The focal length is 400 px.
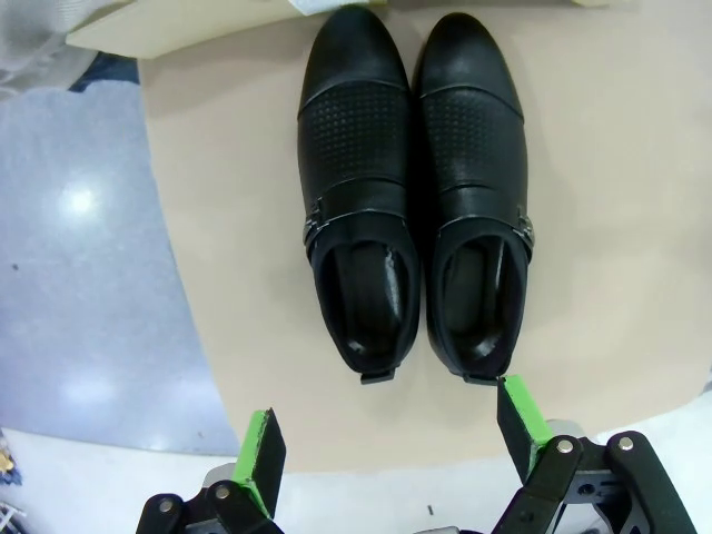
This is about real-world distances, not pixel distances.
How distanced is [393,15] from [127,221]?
4.197 ft

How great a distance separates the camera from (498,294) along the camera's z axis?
0.996 feet

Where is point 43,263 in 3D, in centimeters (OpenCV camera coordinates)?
(-132.9, -10.6, 129.4)

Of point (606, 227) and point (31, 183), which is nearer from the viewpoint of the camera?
point (606, 227)

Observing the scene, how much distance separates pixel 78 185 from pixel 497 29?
1.476 meters

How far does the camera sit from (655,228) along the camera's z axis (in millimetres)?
317

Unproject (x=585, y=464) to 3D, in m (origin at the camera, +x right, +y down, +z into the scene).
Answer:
(0.059, 0.047, 0.089)

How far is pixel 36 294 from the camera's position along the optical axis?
1.352 metres

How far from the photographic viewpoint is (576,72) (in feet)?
0.896

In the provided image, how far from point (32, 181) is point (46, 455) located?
5.156 feet

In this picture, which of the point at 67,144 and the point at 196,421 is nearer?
the point at 67,144

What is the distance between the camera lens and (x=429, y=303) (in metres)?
0.278

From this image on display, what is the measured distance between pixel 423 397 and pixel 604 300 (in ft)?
0.682

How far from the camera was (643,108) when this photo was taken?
0.277 meters

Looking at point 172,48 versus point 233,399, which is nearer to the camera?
point 172,48

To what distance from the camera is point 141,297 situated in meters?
1.327

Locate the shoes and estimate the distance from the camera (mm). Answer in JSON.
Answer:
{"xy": [413, 189], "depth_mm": 254}

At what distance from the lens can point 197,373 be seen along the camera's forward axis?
1.429 m
